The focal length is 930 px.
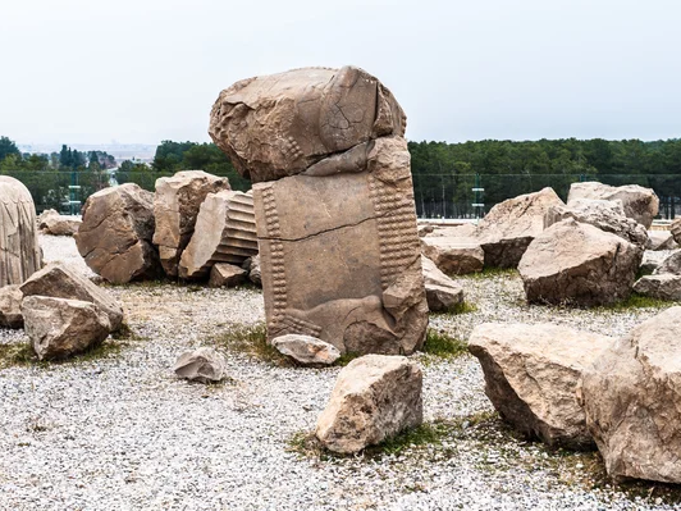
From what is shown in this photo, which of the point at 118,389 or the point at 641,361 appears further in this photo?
the point at 118,389

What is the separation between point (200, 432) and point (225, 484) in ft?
3.26

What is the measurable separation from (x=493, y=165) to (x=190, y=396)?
60.7 feet

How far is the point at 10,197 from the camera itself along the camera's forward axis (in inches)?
365

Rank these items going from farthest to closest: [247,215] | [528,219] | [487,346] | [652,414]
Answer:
[528,219] → [247,215] → [487,346] → [652,414]

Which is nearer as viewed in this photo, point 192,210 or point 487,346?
point 487,346

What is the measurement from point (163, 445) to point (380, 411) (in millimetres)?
1351

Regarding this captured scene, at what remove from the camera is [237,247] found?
12023 millimetres

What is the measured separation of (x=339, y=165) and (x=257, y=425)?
2935mm

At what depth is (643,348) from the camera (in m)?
4.59

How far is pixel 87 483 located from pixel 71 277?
3829 mm

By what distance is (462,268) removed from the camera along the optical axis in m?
13.3

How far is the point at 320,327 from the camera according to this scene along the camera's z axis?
823cm

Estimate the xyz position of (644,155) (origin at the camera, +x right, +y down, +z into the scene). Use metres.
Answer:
(8.07, -2.65, 24.46)

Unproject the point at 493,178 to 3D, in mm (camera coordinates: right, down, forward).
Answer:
(3829, -1923, 23115)

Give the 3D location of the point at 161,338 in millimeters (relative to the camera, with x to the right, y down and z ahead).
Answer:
(-1704, 794, 8848)

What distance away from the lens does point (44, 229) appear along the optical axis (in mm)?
19994

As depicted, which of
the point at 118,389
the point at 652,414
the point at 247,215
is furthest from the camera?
the point at 247,215

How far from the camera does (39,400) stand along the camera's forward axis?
261 inches

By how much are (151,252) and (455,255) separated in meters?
4.27

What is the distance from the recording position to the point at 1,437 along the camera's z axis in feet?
19.0

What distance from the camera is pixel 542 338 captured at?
566cm
